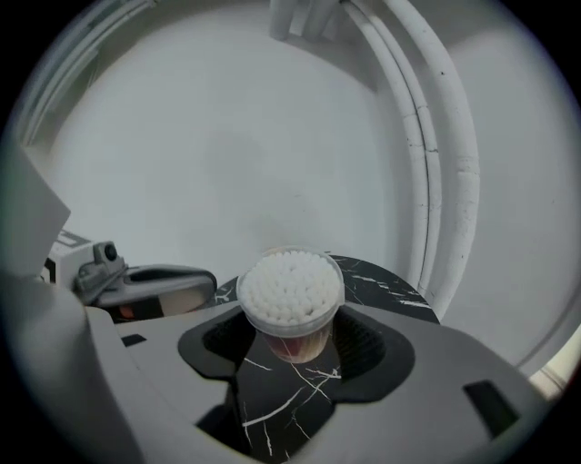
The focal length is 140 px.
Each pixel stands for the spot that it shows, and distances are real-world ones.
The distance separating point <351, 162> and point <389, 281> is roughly 24.4 inches.
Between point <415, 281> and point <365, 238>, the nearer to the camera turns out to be point <415, 281>.
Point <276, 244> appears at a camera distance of 27.8 inches.
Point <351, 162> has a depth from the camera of 26.5 inches.
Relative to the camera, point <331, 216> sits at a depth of 28.5 inches.
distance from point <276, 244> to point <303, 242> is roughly 5.5 inches
